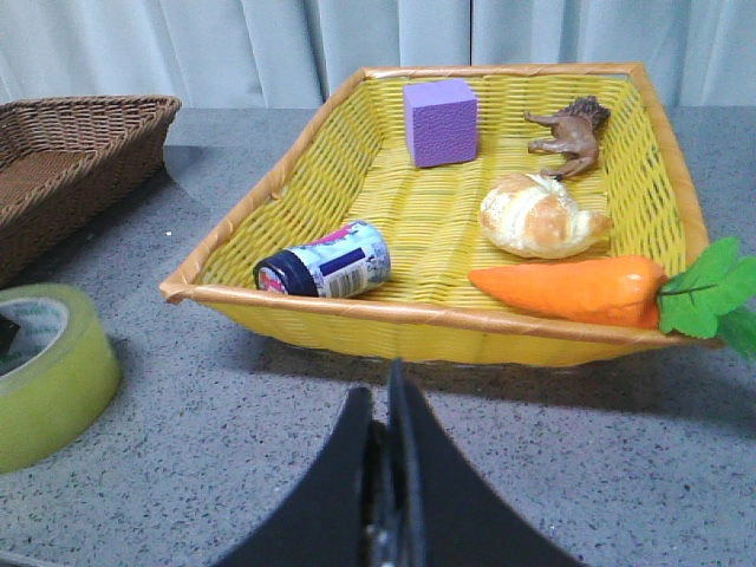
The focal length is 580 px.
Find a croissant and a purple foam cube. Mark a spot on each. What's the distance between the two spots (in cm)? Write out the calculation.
Croissant: pixel (532, 217), depth: about 40.0 cm
Purple foam cube: pixel (442, 106), depth: about 52.3 cm
Difference across the image: about 12.0 cm
Depth difference = 52.3 - 40.0 = 12.3 cm
Distance = sqrt(difference across the image^2 + depth difference^2) = sqrt(12.0^2 + 12.3^2) = 17.2 cm
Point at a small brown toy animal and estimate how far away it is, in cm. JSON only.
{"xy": [575, 123], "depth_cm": 52.6}
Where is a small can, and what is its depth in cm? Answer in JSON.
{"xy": [347, 262], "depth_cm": 37.1}
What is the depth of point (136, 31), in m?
0.802
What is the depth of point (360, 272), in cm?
37.7
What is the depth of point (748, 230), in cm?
44.8
